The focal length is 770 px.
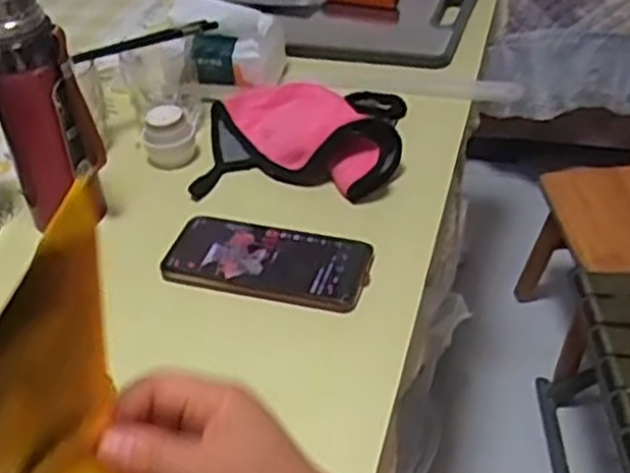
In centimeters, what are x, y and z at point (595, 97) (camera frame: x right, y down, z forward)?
(49.2, -24.5, 140.5)

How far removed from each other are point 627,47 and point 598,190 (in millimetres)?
361

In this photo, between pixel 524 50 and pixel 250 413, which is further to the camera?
pixel 524 50

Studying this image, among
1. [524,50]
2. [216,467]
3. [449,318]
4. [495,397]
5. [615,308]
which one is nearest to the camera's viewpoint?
[216,467]

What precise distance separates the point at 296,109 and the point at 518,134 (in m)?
0.832

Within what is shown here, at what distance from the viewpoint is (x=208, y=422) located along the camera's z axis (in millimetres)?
378

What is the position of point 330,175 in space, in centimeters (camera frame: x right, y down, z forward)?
(1.3, -5.6, 71.3)

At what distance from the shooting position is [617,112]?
1.420 m

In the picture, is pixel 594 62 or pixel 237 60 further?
pixel 594 62

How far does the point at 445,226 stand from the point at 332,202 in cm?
11.2

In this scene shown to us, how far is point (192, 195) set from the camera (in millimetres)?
722

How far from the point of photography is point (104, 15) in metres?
1.089

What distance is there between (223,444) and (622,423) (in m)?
0.554

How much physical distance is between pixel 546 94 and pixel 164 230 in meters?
0.891

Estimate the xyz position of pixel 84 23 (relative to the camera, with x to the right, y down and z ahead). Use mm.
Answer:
(-332, -307, 1100)

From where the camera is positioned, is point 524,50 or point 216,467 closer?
point 216,467

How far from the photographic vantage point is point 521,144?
1.534m

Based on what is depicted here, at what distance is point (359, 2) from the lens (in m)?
0.985

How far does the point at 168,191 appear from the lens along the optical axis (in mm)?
721

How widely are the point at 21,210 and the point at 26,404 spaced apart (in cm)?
41.9

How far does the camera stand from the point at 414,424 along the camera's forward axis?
95.1 centimetres

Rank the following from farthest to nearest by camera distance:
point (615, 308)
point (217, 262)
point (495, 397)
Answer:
point (495, 397), point (615, 308), point (217, 262)

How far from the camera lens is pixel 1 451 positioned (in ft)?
1.101
